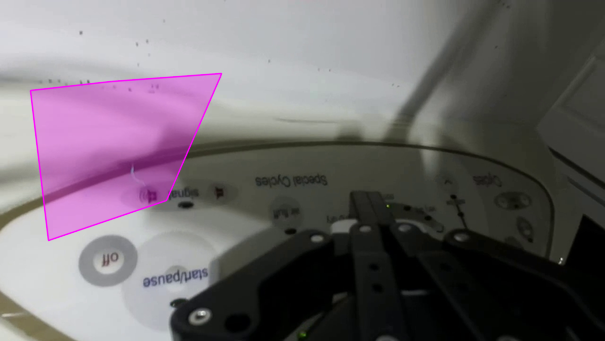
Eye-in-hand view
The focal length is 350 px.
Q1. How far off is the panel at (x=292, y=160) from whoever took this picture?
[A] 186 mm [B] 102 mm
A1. A

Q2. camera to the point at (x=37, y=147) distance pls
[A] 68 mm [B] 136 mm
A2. B

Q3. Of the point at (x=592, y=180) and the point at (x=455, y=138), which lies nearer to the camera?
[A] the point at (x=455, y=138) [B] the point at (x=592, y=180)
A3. A

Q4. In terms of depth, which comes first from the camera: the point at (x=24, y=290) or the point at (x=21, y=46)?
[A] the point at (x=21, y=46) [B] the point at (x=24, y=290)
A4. B

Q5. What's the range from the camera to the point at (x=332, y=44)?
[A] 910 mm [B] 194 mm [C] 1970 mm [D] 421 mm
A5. B

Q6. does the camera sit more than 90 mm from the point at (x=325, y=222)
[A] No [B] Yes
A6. B

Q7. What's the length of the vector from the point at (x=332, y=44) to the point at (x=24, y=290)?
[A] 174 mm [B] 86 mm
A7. A

